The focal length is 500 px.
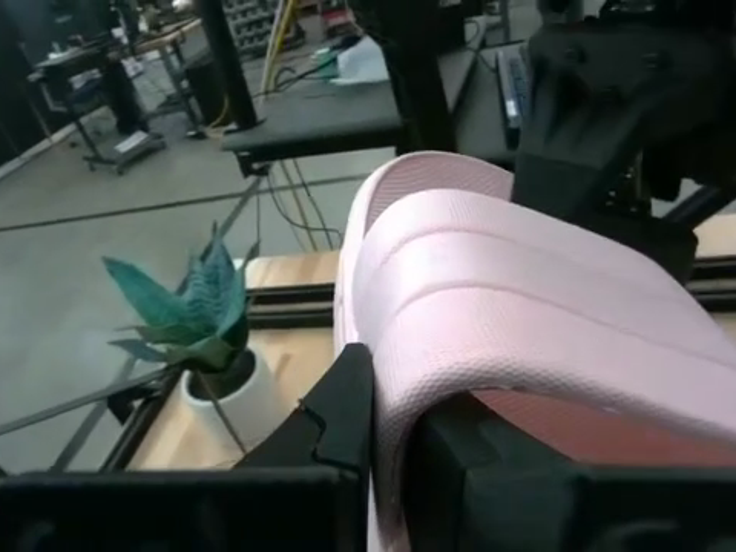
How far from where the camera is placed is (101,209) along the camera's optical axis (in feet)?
11.54

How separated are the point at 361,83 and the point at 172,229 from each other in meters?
2.31

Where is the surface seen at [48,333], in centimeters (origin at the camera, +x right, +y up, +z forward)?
(-164.1, -29.5, 241.3)

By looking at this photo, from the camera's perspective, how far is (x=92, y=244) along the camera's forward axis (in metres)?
3.11

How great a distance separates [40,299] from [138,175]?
154.4 centimetres

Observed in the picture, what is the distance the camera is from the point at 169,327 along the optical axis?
1.510 ft

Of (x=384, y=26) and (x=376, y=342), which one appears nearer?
(x=376, y=342)

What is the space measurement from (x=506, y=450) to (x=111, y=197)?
13.693ft

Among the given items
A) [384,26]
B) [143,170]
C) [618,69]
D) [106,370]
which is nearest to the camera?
[618,69]

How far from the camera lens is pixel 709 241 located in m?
0.64

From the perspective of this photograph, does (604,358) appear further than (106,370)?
No

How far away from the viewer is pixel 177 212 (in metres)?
3.19

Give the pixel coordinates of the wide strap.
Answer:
(557, 290)

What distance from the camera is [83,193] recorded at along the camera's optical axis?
384.8 centimetres

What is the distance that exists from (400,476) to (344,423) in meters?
0.02

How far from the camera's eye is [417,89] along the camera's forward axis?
0.48 metres

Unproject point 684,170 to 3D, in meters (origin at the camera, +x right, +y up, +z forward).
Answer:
(0.127, 0.042, 0.210)

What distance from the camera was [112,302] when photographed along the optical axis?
250.7 cm
